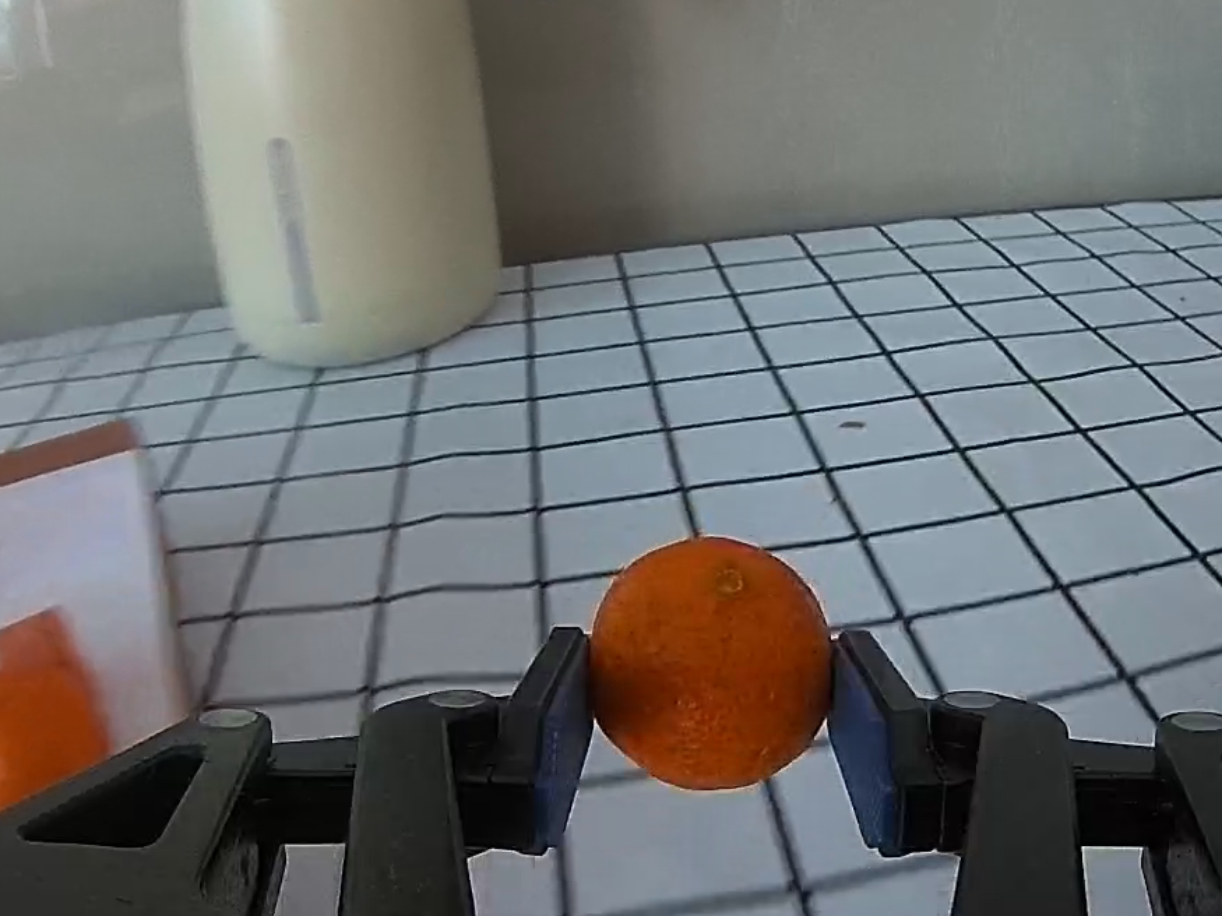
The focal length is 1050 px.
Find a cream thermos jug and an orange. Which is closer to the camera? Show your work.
Cream thermos jug: pixel (330, 41), depth ≈ 38.8 cm
Orange: pixel (710, 645), depth ≈ 13.6 cm
Comparison: 13.6 < 38.8
Closer to the camera: orange
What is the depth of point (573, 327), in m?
0.471
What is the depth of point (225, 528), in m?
0.333
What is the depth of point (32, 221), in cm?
52.3
